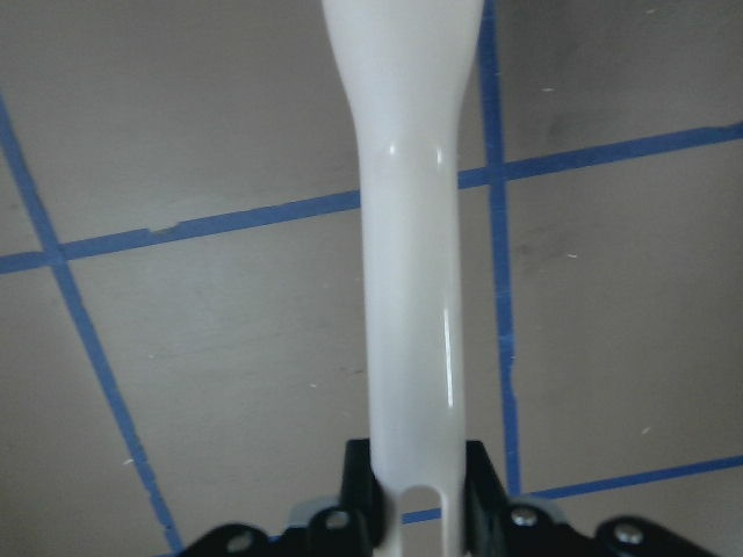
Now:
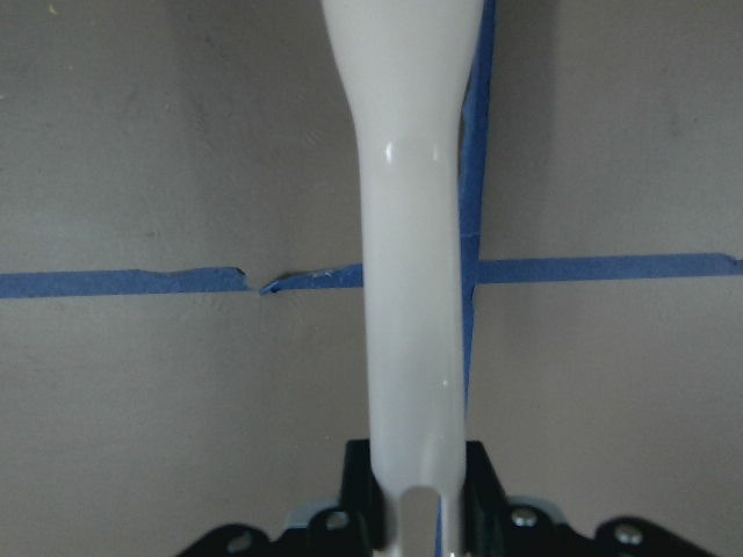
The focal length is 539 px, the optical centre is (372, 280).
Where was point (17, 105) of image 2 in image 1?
[655, 16]
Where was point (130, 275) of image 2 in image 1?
[696, 132]
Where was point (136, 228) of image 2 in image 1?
[709, 95]
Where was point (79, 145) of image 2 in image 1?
[687, 39]
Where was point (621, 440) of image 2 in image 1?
out of view
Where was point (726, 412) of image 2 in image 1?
out of view
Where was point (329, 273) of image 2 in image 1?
out of view
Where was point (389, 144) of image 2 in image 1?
moved
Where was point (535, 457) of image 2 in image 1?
out of view
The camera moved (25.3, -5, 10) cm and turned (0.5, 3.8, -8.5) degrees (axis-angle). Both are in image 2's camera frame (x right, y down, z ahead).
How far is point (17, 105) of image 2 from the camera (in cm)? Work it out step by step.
Match in image 1: (655, 16)
Lens distortion: small
Without the rotation = (655, 16) rotated by (-0.5, -3.8, 8.5) degrees = (644, 71)
Disparity in x = 644 - 17 = 627 px
Pixels from centre = 644 - 372 = 272 px
Depth = (focal length * move right - pixels from centre * move ahead) / disparity = (539 * 25.3 - 272 * 10) / 627 = (13636.7 - 2720) / 627 = 10916.7 / 627 = 17.4 cm
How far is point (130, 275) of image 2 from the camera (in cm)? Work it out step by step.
Match in image 1: (696, 132)
Lens distortion: small
Without the rotation = (696, 132) rotated by (-0.5, -3.8, 8.5) degrees = (666, 187)
Disparity in x = 666 - 130 = 536 px
Pixels from centre = 666 - 372 = 294 px
Depth = (focal length * move right - pixels from centre * move ahead) / disparity = (539 * 25.3 - 294 * 10) / 536 = (13636.7 - 2940) / 536 = 10696.7 / 536 = 20.0 cm
